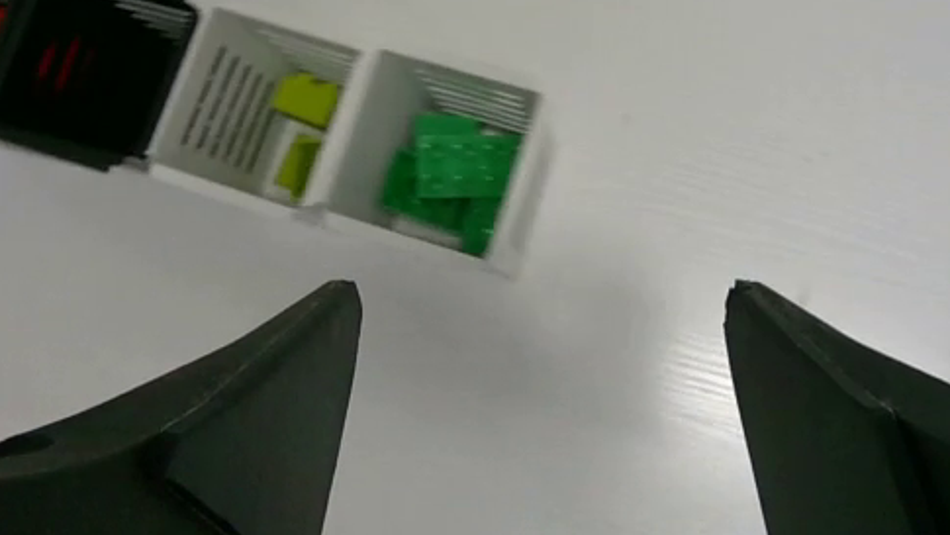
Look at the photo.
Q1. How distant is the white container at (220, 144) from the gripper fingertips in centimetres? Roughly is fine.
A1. 29

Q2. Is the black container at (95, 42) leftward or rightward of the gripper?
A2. left

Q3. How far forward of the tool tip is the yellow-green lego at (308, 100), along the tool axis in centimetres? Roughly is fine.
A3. 22

